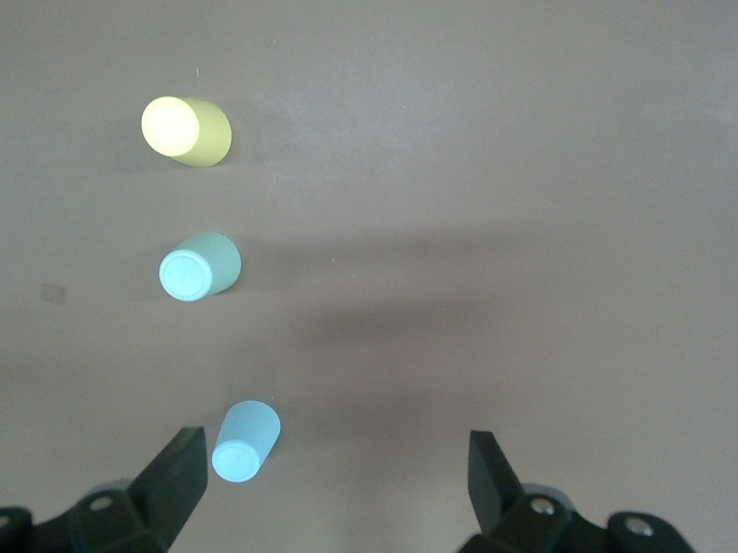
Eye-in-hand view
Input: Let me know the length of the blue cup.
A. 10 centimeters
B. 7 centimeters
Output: A. 10 centimeters
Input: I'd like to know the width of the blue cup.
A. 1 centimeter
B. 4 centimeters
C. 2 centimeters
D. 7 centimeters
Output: D. 7 centimeters
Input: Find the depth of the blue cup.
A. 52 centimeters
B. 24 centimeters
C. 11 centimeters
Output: A. 52 centimeters
